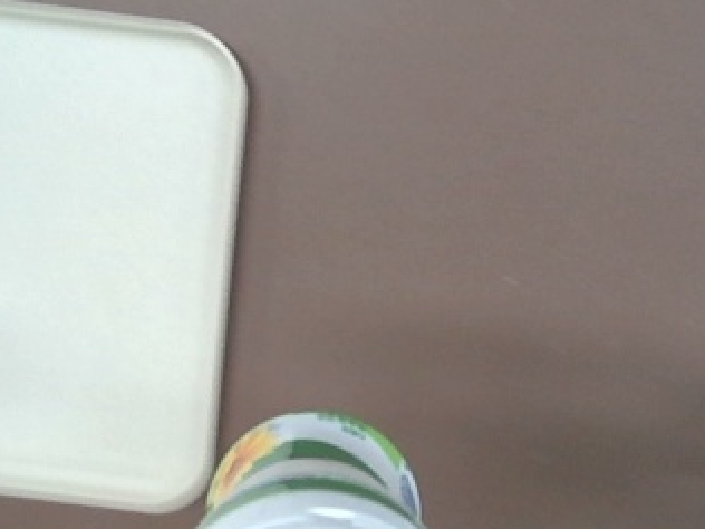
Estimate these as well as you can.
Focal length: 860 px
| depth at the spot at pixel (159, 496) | 496 millimeters |
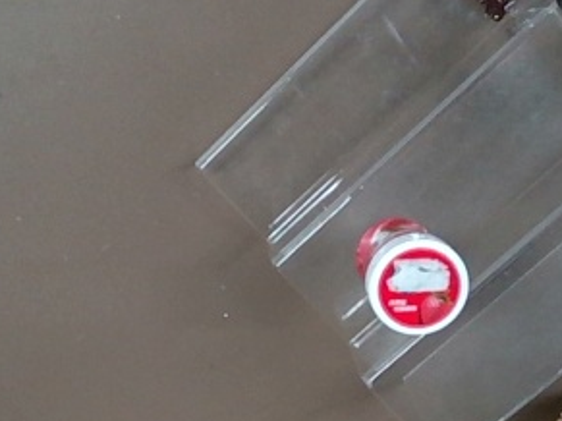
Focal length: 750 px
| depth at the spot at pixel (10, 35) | 551 millimeters |
